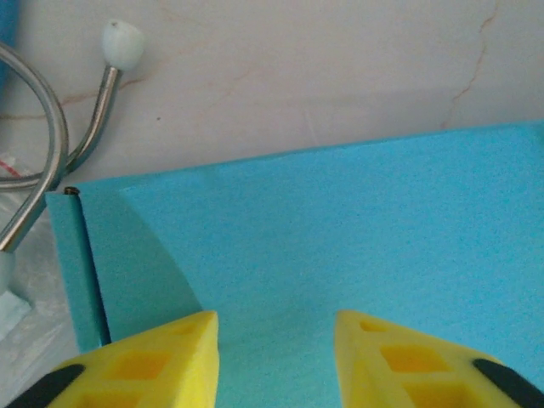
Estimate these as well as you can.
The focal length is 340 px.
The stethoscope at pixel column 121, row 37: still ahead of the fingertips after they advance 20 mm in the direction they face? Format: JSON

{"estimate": true}

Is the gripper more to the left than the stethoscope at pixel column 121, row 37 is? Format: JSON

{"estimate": false}

